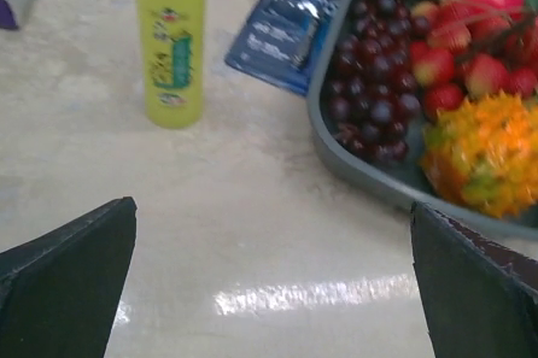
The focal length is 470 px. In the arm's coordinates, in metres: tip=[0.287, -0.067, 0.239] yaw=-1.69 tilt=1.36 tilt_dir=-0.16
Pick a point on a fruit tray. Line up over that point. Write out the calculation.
Fruit tray: pixel (401, 185)
Where the gripper would land: (225, 318)
Gap right in the picture ~ 0.120 m
Gap up in the picture ~ 0.088 m
Picture right, in the arm's axes = (cos(yaw), sin(yaw)) = (cos(-1.69), sin(-1.69)) = (-0.119, -0.993)
Picture up, in the arm's axes = (-sin(yaw), cos(yaw)) = (0.993, -0.119)
Move = gap right * picture right + gap up * picture up = 0.120 * (-0.119, -0.993) + 0.088 * (0.993, -0.119) = (0.073, -0.130) m
Target = tip + move = (0.287, -0.067) + (0.073, -0.130) = (0.360, -0.197) m
Length of the move = sqrt(0.073**2 + (-0.130)**2) = 0.149 m
Lined up before moving (within 0.02 m)? 0.149 >= 0.02, so no
